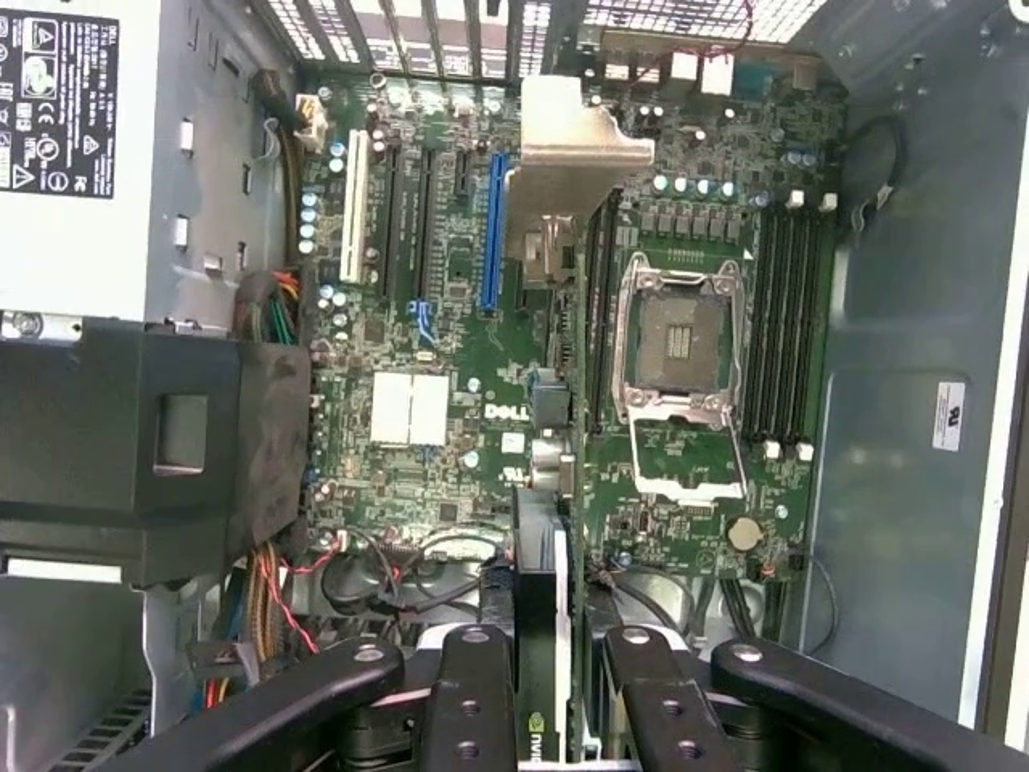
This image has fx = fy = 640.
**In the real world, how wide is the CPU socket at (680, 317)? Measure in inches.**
3.0 inches

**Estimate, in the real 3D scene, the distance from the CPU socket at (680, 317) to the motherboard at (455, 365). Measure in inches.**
5.4 inches

